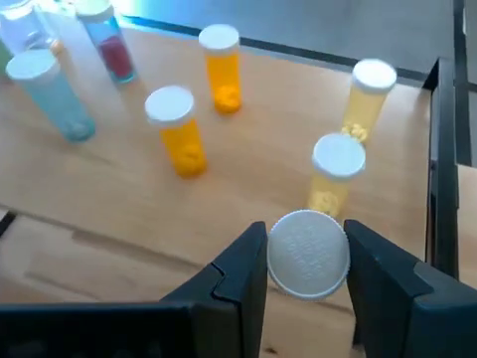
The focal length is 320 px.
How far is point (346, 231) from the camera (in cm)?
9.9
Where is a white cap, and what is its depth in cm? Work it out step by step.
Pixel: (308, 248)
Opposite edges: (308, 210), (308, 299)
Span in the image = 299 - 210 = 89 px
Actual span: about 2.6 cm
Depth = focal length * actual span / span in the image = 320 * 2.6 / 89 = 9.3 cm
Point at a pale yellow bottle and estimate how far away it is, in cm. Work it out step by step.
Pixel: (373, 73)
Opposite edges: (350, 91), (382, 107)
Span in the image = sqrt((382 - 350)^2 + (107 - 91)^2) = 36 px
Actual span: about 2.3 cm
Depth = focal length * actual span / span in the image = 320 * 2.3 / 36 = 20.4 cm
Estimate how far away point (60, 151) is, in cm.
23.3
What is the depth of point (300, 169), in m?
0.232
